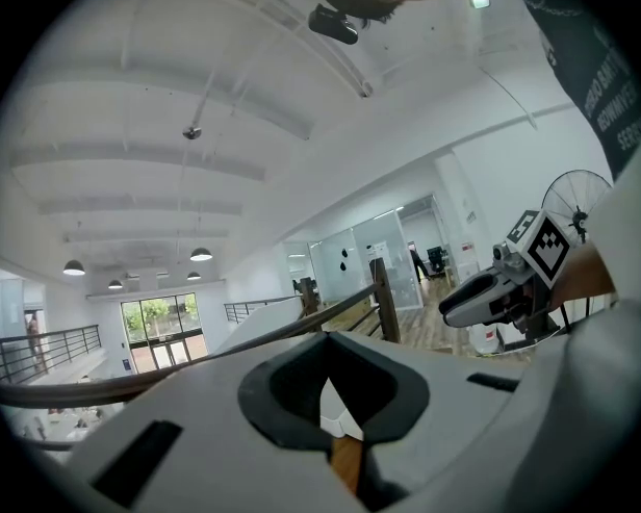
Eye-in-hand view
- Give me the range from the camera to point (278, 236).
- 3.16 m
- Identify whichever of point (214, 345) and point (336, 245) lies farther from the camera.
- point (214, 345)
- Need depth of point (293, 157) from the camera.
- 2.77 m
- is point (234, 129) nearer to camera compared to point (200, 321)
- yes
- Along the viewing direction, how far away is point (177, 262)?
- 4.99 m
